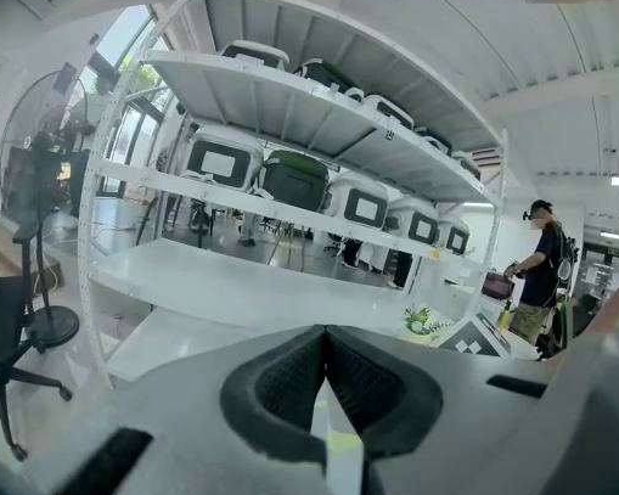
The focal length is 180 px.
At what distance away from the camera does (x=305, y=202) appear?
0.774 m

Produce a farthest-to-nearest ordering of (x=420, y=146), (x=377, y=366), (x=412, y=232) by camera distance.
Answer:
(x=412, y=232)
(x=420, y=146)
(x=377, y=366)

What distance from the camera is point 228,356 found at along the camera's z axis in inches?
2.82

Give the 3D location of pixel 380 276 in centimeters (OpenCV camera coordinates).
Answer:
(149.1, 63.6, 372.0)

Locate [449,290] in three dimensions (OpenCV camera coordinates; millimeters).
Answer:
(1417, 459, 1567)

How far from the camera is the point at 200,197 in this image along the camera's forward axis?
48.6 centimetres

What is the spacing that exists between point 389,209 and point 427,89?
71.8 cm

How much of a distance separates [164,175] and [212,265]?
0.564m

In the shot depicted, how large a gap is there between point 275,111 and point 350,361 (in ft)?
3.134

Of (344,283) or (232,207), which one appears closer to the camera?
(232,207)

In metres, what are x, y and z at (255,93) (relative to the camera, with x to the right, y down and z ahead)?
(-0.223, -0.608, 0.576)

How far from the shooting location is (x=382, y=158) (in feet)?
2.971

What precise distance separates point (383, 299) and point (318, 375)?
1160 millimetres

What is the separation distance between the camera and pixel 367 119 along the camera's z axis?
54.4cm

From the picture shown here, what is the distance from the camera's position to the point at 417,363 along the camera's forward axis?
2.43 inches

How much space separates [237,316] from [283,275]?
55.2 centimetres

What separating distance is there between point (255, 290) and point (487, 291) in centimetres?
200.1

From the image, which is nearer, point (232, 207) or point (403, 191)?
point (232, 207)

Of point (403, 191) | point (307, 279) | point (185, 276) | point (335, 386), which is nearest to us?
point (335, 386)

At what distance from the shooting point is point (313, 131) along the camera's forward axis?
851mm

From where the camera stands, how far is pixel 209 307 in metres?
0.575

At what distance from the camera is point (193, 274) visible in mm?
756

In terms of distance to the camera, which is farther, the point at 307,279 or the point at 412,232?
the point at 307,279
